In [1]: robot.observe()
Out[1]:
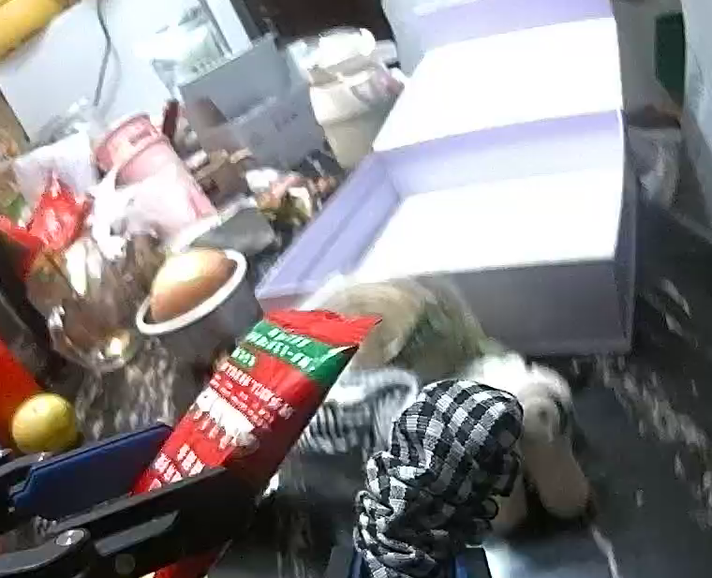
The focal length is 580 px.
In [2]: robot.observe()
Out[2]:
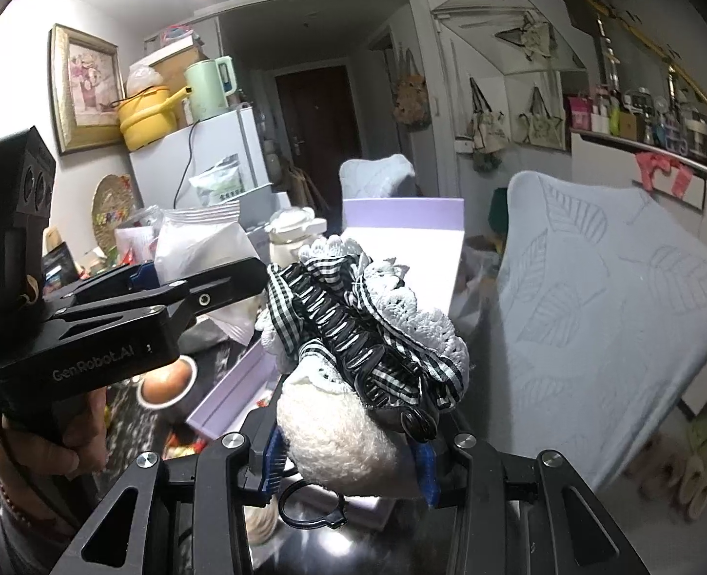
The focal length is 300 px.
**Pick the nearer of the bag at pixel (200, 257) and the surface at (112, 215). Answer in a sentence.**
In the depth comparison of the bag at pixel (200, 257) and the surface at (112, 215), the closer one is the bag at pixel (200, 257).

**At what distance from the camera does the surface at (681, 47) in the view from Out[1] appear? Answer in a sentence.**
The surface at (681, 47) in the view from Out[1] is at a depth of 69.0 inches.

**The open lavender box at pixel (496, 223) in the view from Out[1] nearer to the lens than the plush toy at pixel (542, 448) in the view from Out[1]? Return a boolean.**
false

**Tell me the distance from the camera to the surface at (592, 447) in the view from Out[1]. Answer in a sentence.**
The distance from the camera to the surface at (592, 447) in the view from Out[1] is 9.4 inches.

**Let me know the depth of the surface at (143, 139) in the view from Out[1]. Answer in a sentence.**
The range from the camera to the surface at (143, 139) in the view from Out[1] is 25.1 inches.

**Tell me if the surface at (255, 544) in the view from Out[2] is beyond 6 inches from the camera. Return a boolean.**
true

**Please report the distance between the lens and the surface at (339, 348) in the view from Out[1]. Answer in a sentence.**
In camera coordinates, the surface at (339, 348) in the view from Out[1] has a depth of 5.8 inches.

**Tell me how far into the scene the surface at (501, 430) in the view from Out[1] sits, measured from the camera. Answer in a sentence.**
Looking through the camera, the surface at (501, 430) in the view from Out[1] is about 4.4 inches away.

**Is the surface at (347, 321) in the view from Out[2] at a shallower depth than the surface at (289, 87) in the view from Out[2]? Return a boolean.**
true

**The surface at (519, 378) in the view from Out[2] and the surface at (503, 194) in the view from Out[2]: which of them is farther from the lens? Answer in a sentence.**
Of the surface at (519, 378) in the view from Out[2] and the surface at (503, 194) in the view from Out[2], the more distant from the viewpoint is the surface at (503, 194) in the view from Out[2].

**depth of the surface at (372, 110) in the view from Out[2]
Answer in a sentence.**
The distance from the camera to the surface at (372, 110) in the view from Out[2] is 123.0 inches.

